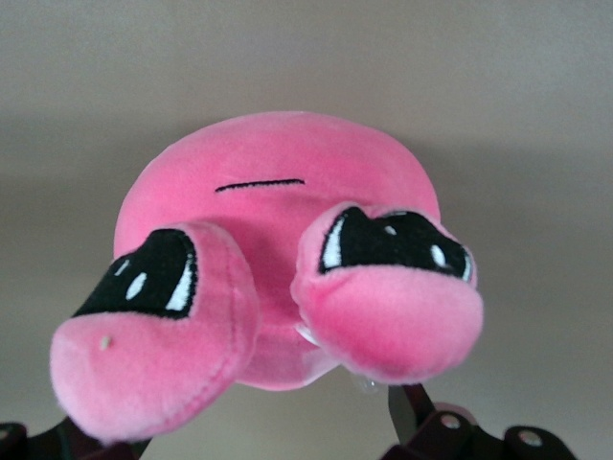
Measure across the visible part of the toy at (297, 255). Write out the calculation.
Physical size ≈ 12.3 cm
Endpoints: (87, 299), (442, 226)
Size in pixels = √((442 − 87)² + (299 − 226)²) = 362 px
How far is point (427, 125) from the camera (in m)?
0.26
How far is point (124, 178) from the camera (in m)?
0.27
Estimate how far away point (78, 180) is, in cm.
27.4
